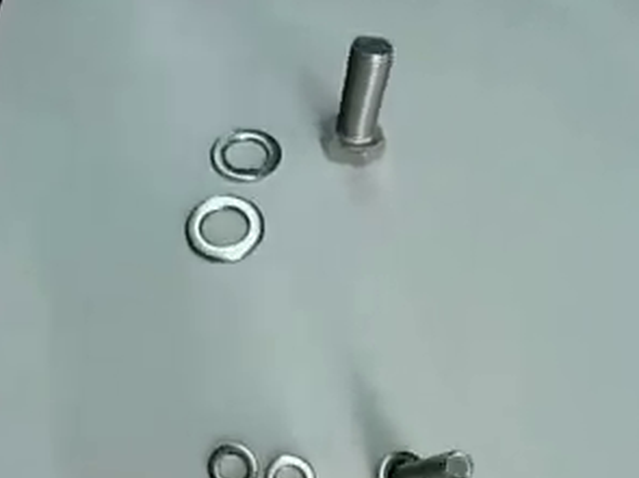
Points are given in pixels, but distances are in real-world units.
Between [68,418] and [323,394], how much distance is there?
108 millimetres

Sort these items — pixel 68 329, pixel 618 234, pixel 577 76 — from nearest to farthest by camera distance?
pixel 68 329 → pixel 618 234 → pixel 577 76

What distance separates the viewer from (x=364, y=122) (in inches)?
8.86

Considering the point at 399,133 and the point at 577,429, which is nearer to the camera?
the point at 577,429

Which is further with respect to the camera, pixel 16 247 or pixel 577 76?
pixel 577 76

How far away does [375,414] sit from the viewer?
6.91 inches

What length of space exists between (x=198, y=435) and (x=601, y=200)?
27.5 centimetres

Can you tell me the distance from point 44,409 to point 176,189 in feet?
0.406

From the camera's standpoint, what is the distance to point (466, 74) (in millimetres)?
306

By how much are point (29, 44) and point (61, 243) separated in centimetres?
21.6

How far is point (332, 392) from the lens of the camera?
0.178 m

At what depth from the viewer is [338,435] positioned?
16.9cm

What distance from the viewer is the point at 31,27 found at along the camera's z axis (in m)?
0.309

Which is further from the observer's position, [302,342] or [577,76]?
[577,76]

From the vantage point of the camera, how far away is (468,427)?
17.7 cm

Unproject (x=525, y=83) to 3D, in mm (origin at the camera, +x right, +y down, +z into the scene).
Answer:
(158, -125, 315)

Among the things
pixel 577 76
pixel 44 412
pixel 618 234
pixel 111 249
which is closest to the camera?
pixel 44 412

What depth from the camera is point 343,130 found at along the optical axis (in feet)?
0.765

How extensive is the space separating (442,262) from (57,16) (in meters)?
0.360

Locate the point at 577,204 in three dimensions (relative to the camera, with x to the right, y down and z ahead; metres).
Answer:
(0.161, -0.029, 0.255)

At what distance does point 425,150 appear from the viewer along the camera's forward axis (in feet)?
0.840

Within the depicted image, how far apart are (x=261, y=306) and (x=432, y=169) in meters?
0.123

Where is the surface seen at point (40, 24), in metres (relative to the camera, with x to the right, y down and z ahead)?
(-0.224, -0.199, 0.310)
